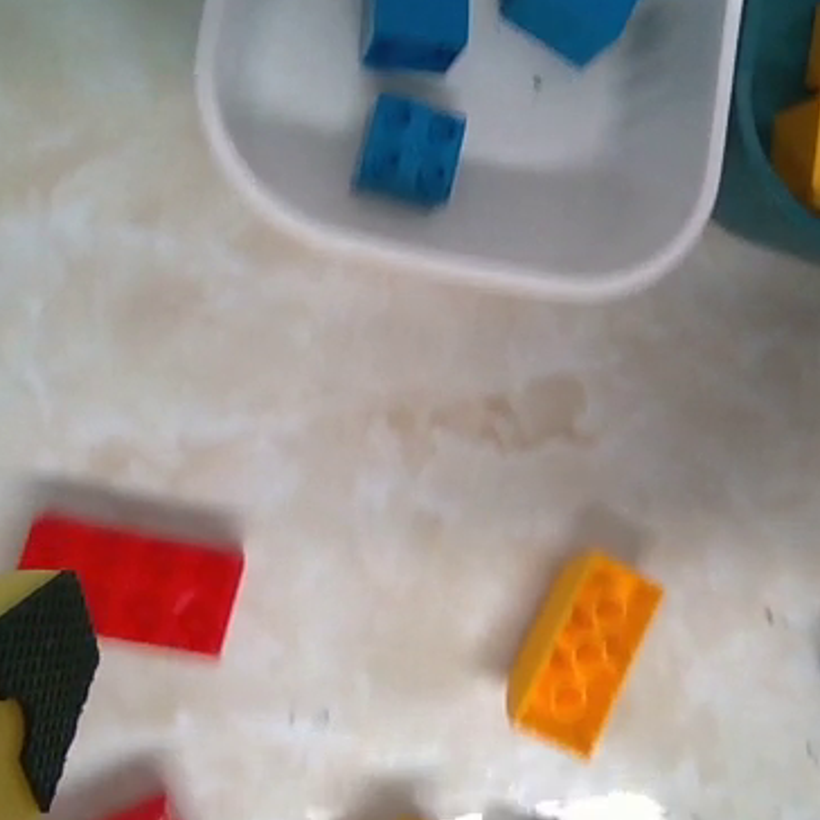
Cutting the photo along a vertical line between the studs-up red brick near (163, 593) and the small blue brick near (406, 165), which half, left or right, would the studs-up red brick near (163, 593) end up in?
A: left
B: right
A
If you number the objects in this photo along a horizontal line so that the studs-up red brick near (163, 593) gets a smaller number than the small blue brick near (406, 165), do you start counting from the right or left?
A: left
B: right
A
